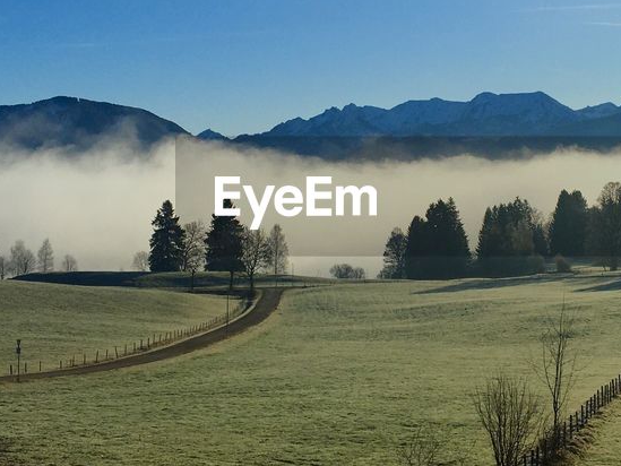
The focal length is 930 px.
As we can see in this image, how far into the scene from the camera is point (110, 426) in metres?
35.7

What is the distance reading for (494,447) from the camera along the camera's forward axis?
2282 centimetres

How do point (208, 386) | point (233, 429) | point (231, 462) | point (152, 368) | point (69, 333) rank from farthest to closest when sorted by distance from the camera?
1. point (69, 333)
2. point (152, 368)
3. point (208, 386)
4. point (233, 429)
5. point (231, 462)

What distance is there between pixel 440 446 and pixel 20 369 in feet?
114

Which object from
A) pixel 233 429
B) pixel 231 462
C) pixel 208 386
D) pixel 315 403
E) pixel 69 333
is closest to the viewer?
pixel 231 462

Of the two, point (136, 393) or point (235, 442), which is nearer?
point (235, 442)

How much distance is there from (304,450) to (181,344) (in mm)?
42443

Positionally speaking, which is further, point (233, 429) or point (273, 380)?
point (273, 380)

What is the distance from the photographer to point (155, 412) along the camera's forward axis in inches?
1568

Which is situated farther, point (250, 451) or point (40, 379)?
point (40, 379)

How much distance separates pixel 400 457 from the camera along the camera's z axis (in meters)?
28.7

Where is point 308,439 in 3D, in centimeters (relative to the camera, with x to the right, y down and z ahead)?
(-3, 710, 3247)

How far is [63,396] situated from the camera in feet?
149

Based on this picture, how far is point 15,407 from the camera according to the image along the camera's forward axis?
41.3 m

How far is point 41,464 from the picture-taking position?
27662 millimetres

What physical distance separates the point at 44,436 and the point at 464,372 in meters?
24.9

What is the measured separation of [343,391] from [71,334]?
38.2 meters

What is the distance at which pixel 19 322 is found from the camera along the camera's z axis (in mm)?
81470

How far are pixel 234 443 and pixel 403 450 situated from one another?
592 cm

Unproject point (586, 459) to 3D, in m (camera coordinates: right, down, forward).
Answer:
(8.16, 6.71, 27.19)

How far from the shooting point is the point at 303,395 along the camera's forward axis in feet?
145

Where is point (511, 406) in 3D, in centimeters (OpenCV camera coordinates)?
(522, 450, 2389)

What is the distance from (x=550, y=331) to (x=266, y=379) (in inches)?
964
